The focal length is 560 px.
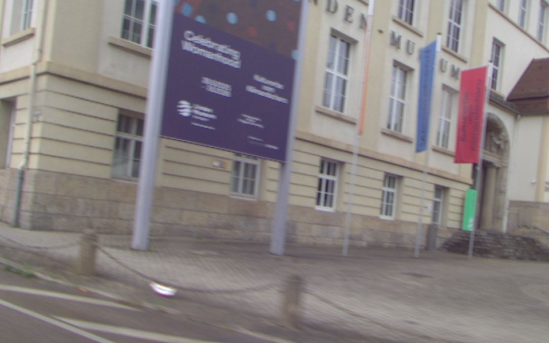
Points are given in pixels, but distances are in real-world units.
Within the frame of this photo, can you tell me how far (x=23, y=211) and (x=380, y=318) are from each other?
10398mm

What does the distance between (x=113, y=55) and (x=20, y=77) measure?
2489 millimetres

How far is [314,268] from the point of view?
44.0 feet

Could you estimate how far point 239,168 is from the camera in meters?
19.6

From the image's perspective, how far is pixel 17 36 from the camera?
16784 mm

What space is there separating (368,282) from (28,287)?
266 inches

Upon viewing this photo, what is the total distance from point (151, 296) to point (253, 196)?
11.8 meters

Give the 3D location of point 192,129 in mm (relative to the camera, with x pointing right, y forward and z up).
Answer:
(-1920, 13629, 934)

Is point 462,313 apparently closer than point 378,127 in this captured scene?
Yes

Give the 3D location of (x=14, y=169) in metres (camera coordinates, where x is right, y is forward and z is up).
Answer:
(-6.97, 15.78, 0.02)

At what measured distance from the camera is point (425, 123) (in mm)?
21600

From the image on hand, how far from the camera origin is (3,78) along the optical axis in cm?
1697

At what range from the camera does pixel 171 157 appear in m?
17.1

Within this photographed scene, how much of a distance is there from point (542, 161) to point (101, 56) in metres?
26.7

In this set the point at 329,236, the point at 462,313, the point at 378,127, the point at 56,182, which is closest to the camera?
the point at 462,313

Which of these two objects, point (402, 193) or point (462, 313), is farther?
point (402, 193)

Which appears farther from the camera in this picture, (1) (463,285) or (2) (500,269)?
(2) (500,269)

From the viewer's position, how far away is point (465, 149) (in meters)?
24.4

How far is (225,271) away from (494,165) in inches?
1037

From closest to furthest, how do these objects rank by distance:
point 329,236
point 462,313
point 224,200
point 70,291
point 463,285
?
point 70,291 < point 462,313 < point 463,285 < point 224,200 < point 329,236

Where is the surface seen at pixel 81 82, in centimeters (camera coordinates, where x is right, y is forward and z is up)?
(-501, 1535, 221)

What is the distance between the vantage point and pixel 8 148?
57.1 feet

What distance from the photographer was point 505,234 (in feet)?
97.2
